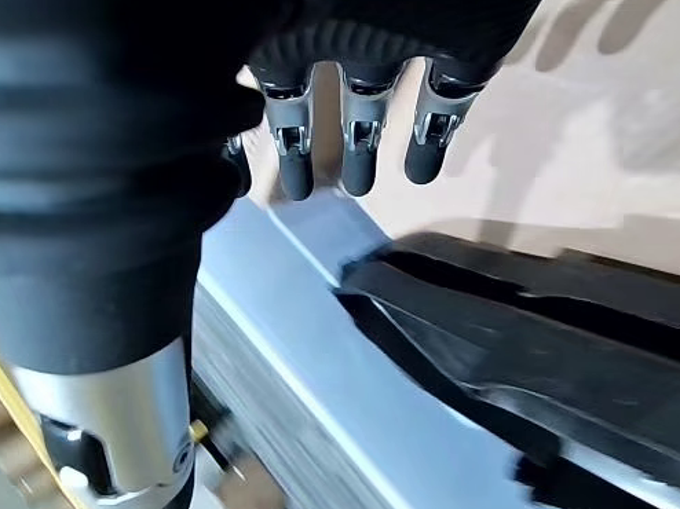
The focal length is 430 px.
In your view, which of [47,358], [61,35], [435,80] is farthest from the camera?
[435,80]

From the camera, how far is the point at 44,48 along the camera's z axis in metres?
0.042

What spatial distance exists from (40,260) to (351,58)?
62 mm

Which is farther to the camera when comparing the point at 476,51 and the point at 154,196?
the point at 476,51

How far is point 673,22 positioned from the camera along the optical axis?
0.140 m

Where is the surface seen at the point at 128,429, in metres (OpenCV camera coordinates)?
(-0.037, 0.031, 0.076)

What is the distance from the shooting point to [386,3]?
0.226 ft

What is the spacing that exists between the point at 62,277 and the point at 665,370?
0.656 feet

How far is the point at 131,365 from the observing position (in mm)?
68

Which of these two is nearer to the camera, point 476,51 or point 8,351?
point 8,351

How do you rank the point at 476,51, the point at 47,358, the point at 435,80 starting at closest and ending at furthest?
1. the point at 47,358
2. the point at 476,51
3. the point at 435,80

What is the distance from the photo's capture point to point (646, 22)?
0.144m

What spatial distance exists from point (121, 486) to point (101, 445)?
13 mm

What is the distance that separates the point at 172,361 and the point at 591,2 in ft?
0.567

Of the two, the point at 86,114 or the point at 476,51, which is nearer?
the point at 86,114

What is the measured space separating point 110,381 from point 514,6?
9.2 cm

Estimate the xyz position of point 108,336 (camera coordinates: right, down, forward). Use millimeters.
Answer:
(-34, 12, 64)

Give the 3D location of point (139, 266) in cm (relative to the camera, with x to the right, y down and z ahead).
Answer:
(-2.7, 0.2, 5.9)

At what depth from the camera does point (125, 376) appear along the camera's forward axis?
0.069 m

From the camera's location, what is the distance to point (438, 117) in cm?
13.2

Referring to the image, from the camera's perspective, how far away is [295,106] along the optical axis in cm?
13.7

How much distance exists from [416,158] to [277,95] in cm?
5.4

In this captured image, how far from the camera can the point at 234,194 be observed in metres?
0.065
